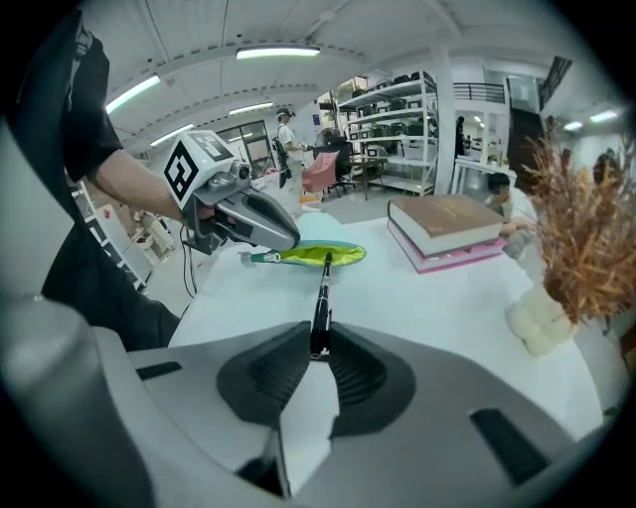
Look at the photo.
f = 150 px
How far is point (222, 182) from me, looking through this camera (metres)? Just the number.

0.149

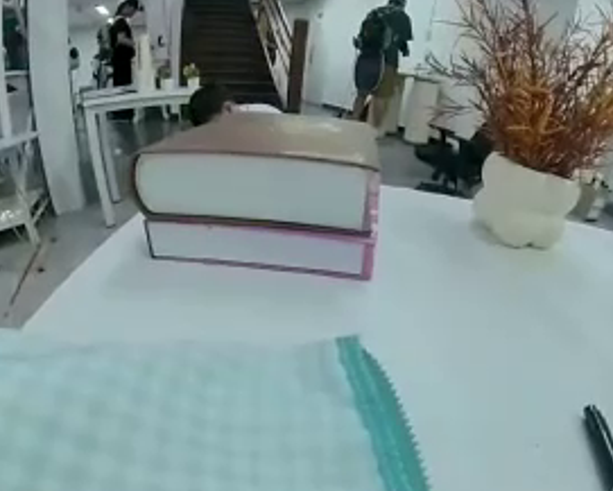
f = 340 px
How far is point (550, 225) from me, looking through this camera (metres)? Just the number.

0.294

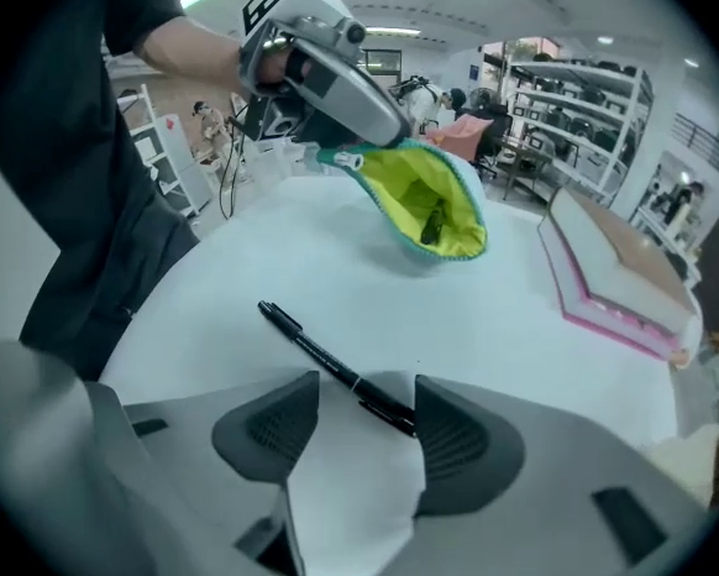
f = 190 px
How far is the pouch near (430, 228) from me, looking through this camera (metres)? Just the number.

0.133

